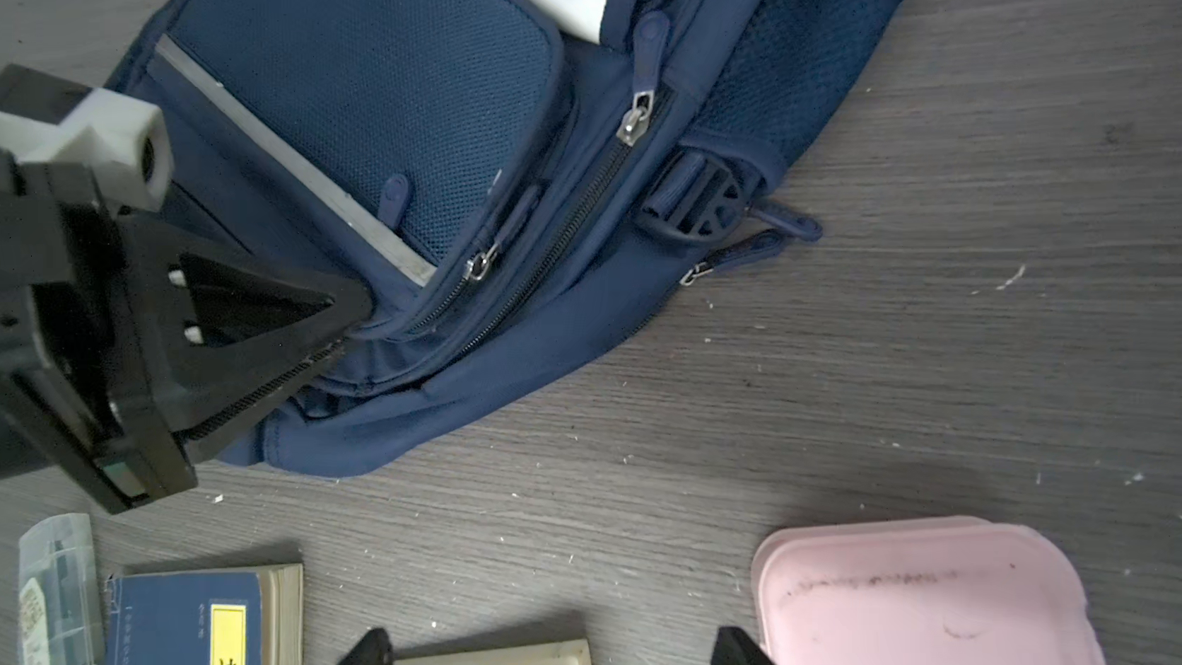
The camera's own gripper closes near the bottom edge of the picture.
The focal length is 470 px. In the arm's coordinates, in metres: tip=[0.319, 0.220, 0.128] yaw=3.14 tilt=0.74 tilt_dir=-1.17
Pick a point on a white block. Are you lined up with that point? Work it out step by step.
White block: at (92, 140)
Where the gripper would land, going straight down: (645, 561)
Offset right in the image ≈ -0.159 m
Offset up in the image ≈ 0.139 m
Image right, in the arm's axes = (cos(yaw), sin(yaw)) = (cos(3.14), sin(3.14)) = (-1.000, 0.002)
Image up, in the arm's axes = (-sin(yaw), cos(yaw)) = (-0.002, -1.000)
Move = offset right × image right + offset up × image up = -0.159 × (-1.000, 0.002) + 0.139 × (-0.002, -1.000) = (0.159, -0.139) m
Target = tip + move = (0.319, 0.220) + (0.159, -0.139) = (0.478, 0.081) m
Distance to move = √(0.159² + (-0.139)²) = 0.211 m
Lined up (within 0.02 m)? 0.211 ≥ 0.02, so no
